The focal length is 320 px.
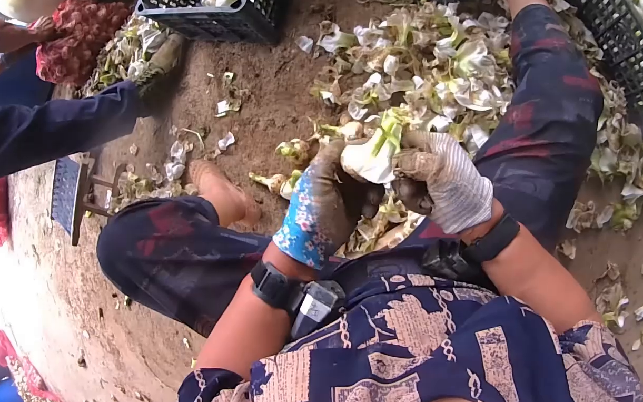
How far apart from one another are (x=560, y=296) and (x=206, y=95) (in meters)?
0.847

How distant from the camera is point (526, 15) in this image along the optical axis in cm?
42.5

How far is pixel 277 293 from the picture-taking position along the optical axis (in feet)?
1.027

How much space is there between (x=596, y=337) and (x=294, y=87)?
0.722 m

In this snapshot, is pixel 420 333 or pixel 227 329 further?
pixel 227 329

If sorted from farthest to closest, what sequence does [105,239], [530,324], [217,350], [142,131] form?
[142,131], [105,239], [217,350], [530,324]

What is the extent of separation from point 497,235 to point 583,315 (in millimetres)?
137

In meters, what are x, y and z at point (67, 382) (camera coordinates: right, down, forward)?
(-1.595, 1.103, 1.299)

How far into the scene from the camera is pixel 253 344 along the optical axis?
1.010 ft

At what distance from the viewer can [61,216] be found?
805 mm

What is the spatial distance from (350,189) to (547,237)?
0.302 meters

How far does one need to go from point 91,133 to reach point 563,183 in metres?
0.954

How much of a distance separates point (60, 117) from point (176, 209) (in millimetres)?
481

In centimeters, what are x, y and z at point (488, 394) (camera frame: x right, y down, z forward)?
(10.7, 12.5, 16.1)

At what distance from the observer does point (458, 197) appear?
0.274 meters

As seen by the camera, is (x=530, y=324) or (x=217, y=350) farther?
(x=217, y=350)

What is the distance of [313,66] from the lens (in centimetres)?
69.4

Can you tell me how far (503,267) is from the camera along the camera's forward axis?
0.943 feet

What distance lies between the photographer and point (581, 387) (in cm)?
14.8

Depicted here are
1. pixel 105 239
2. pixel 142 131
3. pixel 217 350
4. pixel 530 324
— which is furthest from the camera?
pixel 142 131

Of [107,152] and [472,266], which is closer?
[472,266]

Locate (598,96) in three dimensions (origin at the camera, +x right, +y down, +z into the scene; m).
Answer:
(0.371, -0.145, 0.299)

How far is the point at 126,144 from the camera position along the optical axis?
35.39 inches
